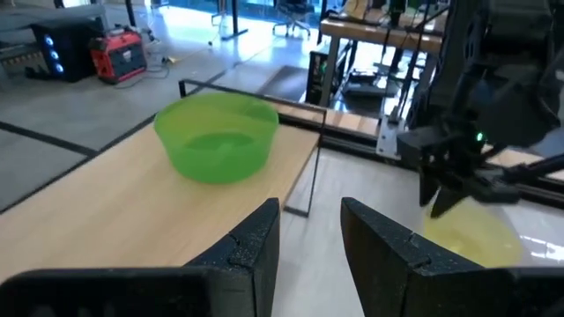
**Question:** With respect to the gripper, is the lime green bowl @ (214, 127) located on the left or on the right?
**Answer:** left

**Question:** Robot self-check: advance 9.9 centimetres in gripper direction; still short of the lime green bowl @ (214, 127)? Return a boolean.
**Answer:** true

